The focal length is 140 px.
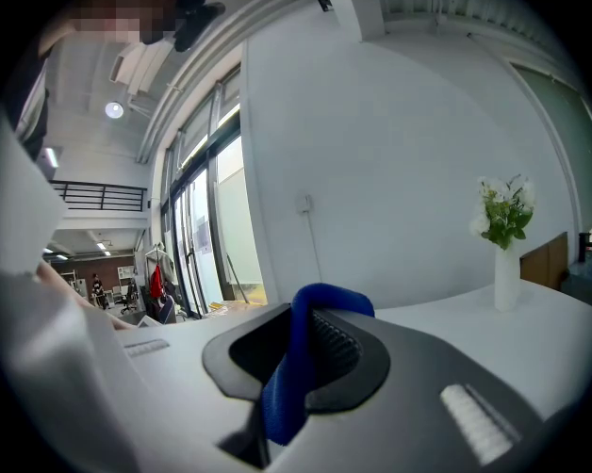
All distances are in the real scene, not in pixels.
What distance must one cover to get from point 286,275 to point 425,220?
72.7cm

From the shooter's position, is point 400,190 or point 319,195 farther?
point 319,195

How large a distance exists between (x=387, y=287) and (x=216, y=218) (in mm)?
1733

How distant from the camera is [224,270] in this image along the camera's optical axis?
4.981 feet

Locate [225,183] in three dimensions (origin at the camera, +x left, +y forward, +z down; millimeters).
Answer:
(813, 1511, -613)

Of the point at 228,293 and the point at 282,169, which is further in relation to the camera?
the point at 228,293

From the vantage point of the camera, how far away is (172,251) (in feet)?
7.872

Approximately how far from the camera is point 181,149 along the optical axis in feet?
8.299

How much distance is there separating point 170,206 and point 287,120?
2914mm

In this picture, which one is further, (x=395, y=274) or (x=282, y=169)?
(x=282, y=169)

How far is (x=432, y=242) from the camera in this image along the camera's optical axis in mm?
447

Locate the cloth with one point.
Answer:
(300, 358)

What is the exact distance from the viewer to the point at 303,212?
2.381 ft

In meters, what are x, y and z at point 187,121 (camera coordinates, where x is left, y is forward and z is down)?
(2.597, 2.360, -2.715)

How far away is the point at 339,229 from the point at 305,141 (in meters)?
0.507

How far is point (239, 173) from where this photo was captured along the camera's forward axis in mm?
1387

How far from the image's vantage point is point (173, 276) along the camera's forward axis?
227.2cm

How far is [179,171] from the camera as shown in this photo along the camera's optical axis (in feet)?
6.544
